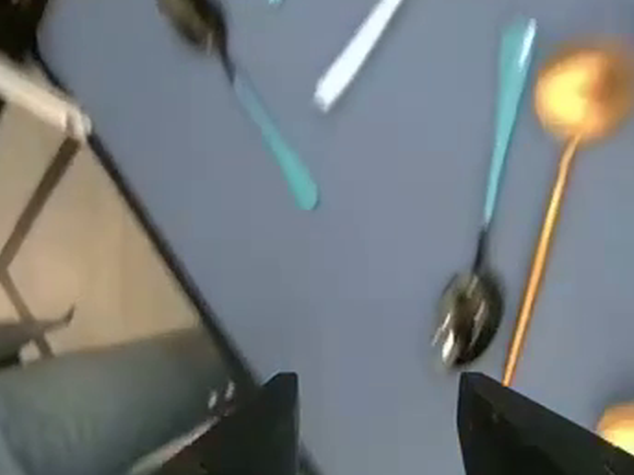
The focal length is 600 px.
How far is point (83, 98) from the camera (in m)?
0.546
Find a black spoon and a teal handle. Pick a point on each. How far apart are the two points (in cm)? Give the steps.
Black spoon: pixel (194, 11), depth ≈ 42.4 cm
Teal handle: pixel (305, 188), depth ≈ 43.2 cm
Gap in the image plane ≈ 14.7 cm
Depth gap = 43.2 − 42.4 = 0.8 cm
Total distance = √(gap in the image plane² + depth gap²) = √(14.7² + 0.8²) = 14.7 cm
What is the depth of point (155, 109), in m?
0.498
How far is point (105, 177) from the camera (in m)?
0.555
